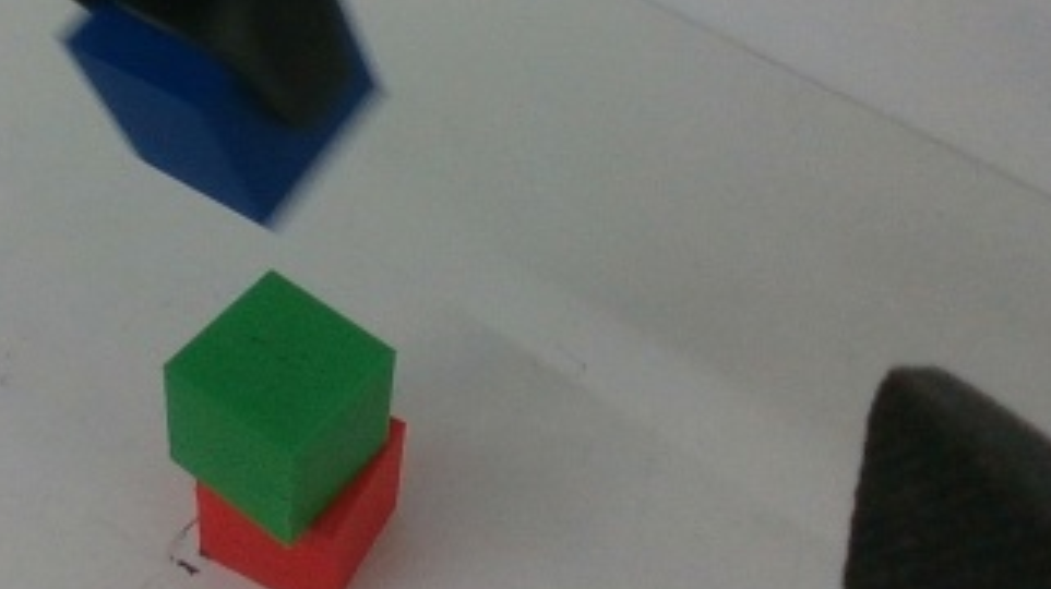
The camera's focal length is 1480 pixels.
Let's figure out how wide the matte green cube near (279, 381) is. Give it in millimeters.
65 mm

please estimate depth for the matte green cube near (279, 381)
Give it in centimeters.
43.2 cm

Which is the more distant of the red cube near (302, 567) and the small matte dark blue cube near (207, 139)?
the red cube

